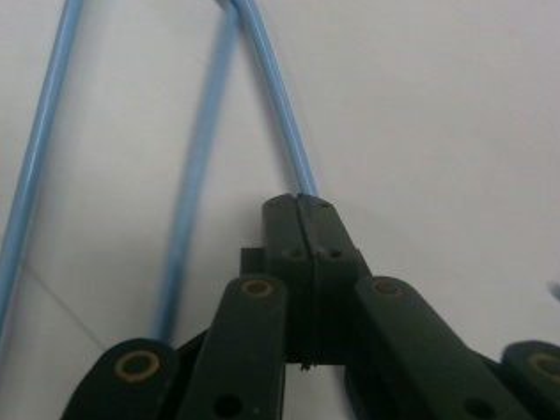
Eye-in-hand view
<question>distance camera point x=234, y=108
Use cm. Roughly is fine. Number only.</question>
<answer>11</answer>
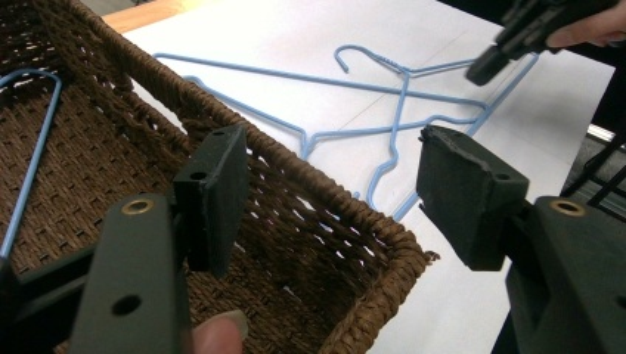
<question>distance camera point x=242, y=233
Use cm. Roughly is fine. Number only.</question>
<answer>22</answer>
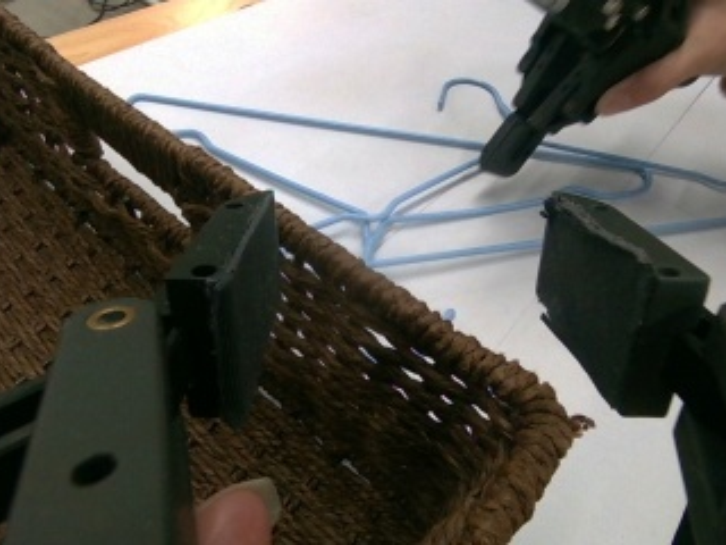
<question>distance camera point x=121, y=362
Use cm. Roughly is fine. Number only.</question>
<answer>7</answer>
